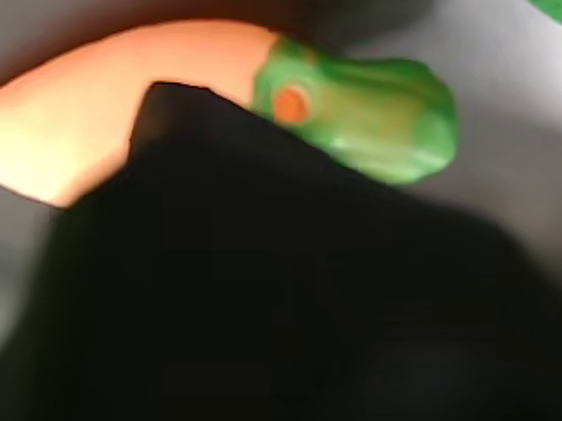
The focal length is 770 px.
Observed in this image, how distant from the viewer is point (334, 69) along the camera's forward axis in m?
0.146

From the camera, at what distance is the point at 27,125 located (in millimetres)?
170

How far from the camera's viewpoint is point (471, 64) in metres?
0.170

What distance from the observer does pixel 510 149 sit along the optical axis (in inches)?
7.47

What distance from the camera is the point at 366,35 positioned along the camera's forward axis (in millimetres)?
167

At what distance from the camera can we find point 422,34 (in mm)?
165

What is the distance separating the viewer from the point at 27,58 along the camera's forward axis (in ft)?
0.592

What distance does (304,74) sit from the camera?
0.146 metres

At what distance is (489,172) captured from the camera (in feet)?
0.647

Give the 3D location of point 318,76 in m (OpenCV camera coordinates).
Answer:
(0.007, -0.026, 0.146)
